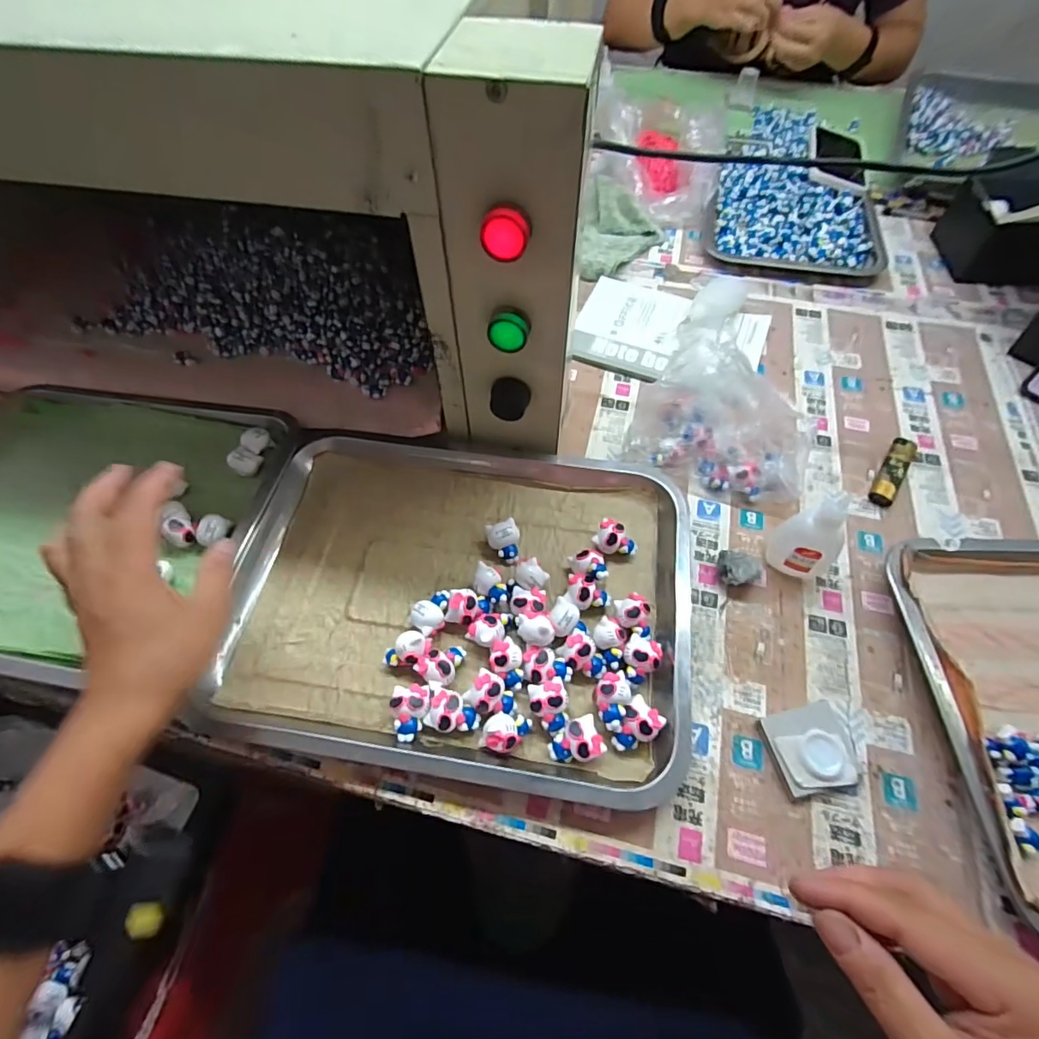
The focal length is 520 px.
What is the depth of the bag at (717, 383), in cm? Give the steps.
Endpoints: (720, 277), (720, 498)
Actual size ≈ 18.7 cm
Apparent size = 498 - 277 = 221 px
Depth = focal length × actual size / apparent size = 520 × 18.7 / 221 = 44.0 cm
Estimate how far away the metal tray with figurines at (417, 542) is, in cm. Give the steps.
Endpoints: (186, 708), (691, 708)
Actual size ≈ 38.6 cm
Apparent size = 691 - 186 = 505 px
Depth = focal length × actual size / apparent size = 520 × 38.6 / 505 = 39.7 cm
